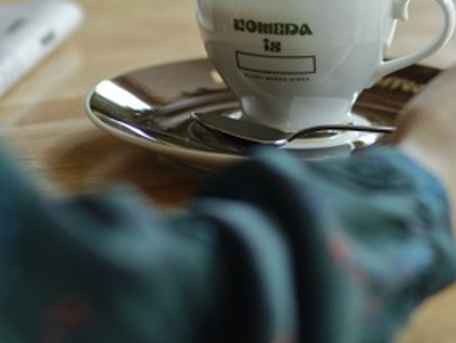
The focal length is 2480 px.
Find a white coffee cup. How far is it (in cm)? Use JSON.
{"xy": [305, 24], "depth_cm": 93.4}
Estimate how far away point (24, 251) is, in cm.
69.7
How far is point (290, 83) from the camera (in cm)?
94.2
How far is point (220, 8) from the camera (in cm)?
95.1
